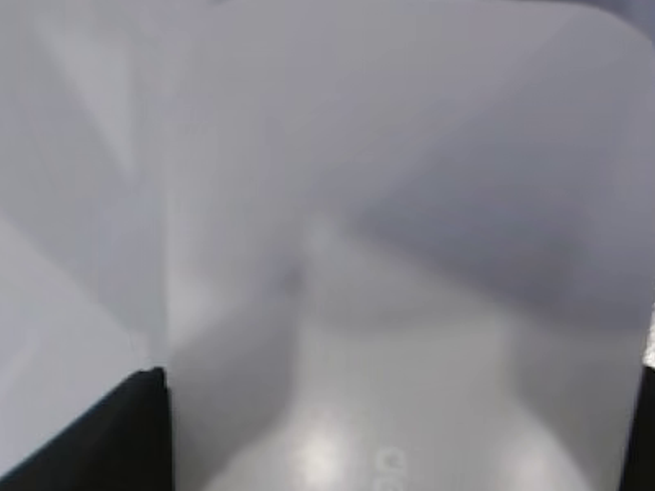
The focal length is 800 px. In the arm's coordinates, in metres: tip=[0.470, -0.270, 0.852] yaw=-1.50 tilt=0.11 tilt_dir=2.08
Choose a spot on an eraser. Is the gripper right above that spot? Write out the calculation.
Eraser: pixel (421, 293)
Going straight down, the gripper lands at: (385, 415)
Error right in the image ≈ 0.006 m
Error up in the image ≈ 0.028 m
Image right, in the arm's axes = (cos(yaw), sin(yaw)) = (cos(-1.50), sin(-1.50)) = (0.071, -0.997)
Image up, in the arm's axes = (-sin(yaw), cos(yaw)) = (0.997, 0.071)
Move = error right × image right + error up × image up = 0.006 × (0.071, -0.997) + 0.028 × (0.997, 0.071) = (0.028, -0.004) m
Target = tip + move = (0.470, -0.270) + (0.028, -0.004) = (0.498, -0.274) m
Distance to move = √(0.028² + (-0.004)²) = 0.028 m
Lined up (within 0.02 m)? 0.028 ≥ 0.02, so no
